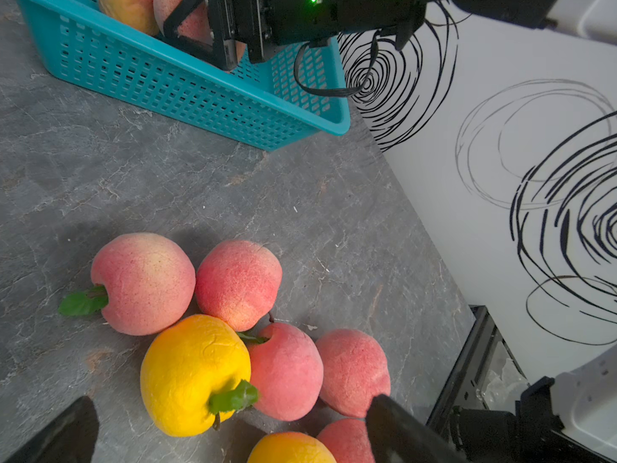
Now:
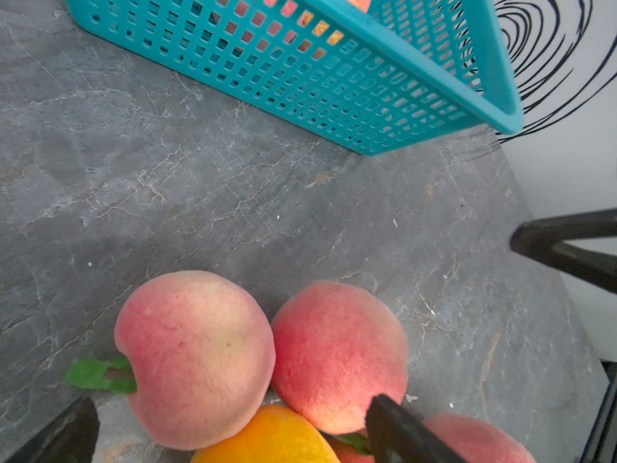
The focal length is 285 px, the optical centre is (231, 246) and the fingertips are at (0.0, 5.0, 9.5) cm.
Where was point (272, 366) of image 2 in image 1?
[194, 288]
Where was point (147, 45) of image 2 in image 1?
[102, 87]
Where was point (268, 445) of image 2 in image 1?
[190, 324]
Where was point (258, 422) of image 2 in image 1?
[186, 318]
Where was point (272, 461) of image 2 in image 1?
[192, 330]
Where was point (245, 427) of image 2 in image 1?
[178, 320]
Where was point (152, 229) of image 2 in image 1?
[111, 216]
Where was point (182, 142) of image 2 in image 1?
[129, 158]
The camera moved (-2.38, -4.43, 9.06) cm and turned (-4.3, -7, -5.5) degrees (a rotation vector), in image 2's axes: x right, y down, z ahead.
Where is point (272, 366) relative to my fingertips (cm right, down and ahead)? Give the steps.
Match in image 1: (194, 288)
Lens distortion: small
Without the rotation = (194, 288) rotated by (4.3, 7, 5.5) degrees = (226, 264)
Parallax in y = 264 - 366 = -102 px
Pixels from centre = 264 - 246 = 18 px
Depth = (focal length × move down - pixels from centre × move ahead) / parallax = (285 × (-4.43) - 18 × 9.06) / (-102) = (-1262.55 - 163.08) / (-102) = -1425.63 / (-102) = 14.0 cm
Right of the camera ≈ 2.0 cm
Down from the camera ≈ 5.5 cm
From the fingertips = (right, down, depth) - fingertips = (2.0, 5.5, 14.0) - (0.0, 5.0, 9.5) = (2.0, 0.5, 4.5) cm
Between the fingers? no
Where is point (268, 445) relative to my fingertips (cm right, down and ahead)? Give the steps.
Match in image 1: (190, 324)
Lens distortion: small
Without the rotation = (190, 324) rotated by (4.3, 7, 5.5) degrees = (219, 298)
Parallax in y = 298 - 445 = -147 px
Pixels from centre = 298 - 246 = 52 px
Depth = (focal length × move down - pixels from centre × move ahead) / parallax = (285 × (-4.43) - 52 × 9.06) / (-147) = (-1262.55 - 471.12) / (-147) = -1733.67 / (-147) = 11.8 cm
Right of the camera ≈ 1.5 cm
Down from the camera ≈ 7.7 cm
From the fingertips = (right, down, depth) - fingertips = (1.5, 7.7, 11.8) - (0.0, 5.0, 9.5) = (1.5, 2.7, 2.3) cm
Between the fingers? no
